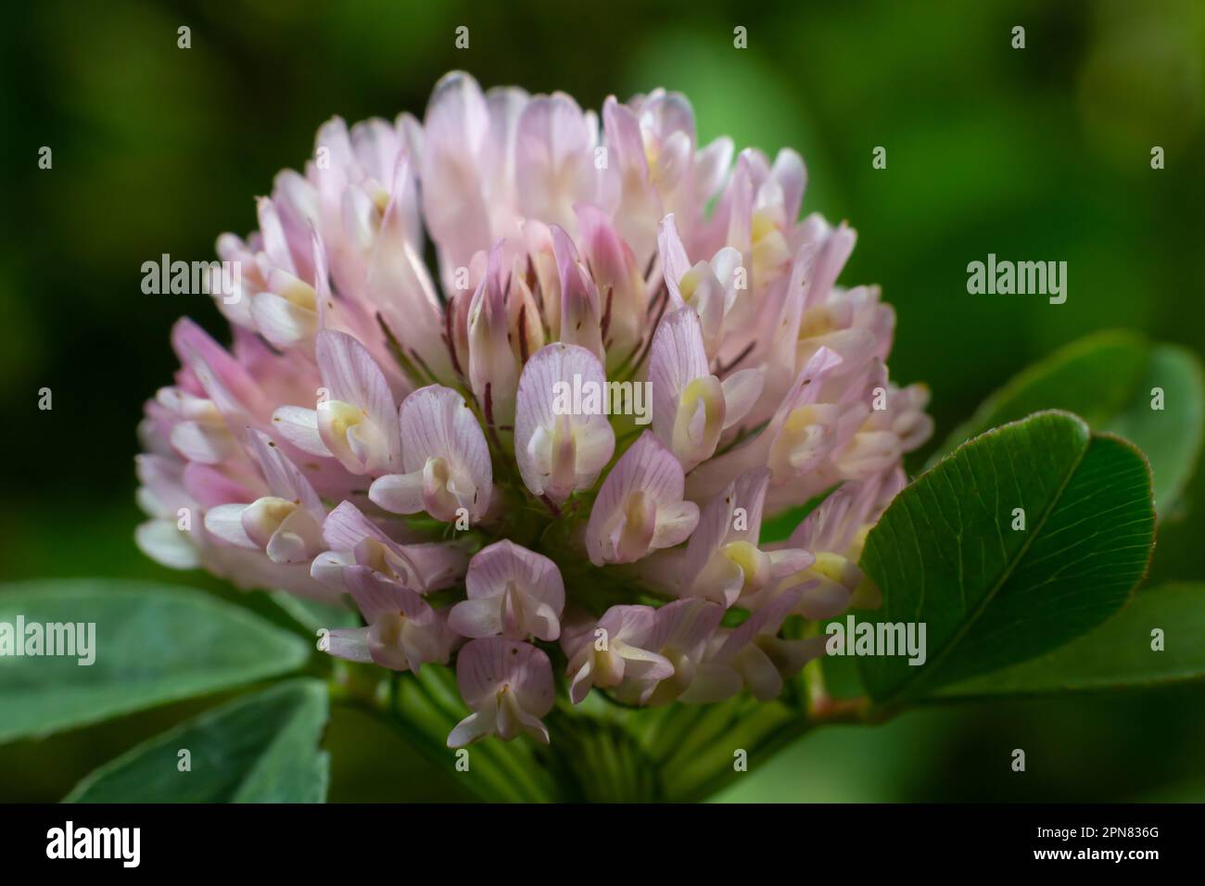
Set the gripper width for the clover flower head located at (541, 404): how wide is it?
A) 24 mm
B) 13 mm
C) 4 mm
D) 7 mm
A)
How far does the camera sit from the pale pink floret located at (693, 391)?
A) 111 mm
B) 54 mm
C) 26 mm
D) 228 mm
B)
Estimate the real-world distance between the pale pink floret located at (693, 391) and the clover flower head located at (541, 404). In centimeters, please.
0.5 cm
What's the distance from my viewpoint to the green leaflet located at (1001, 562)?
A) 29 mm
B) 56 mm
B)
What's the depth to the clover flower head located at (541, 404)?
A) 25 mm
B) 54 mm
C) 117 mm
B)
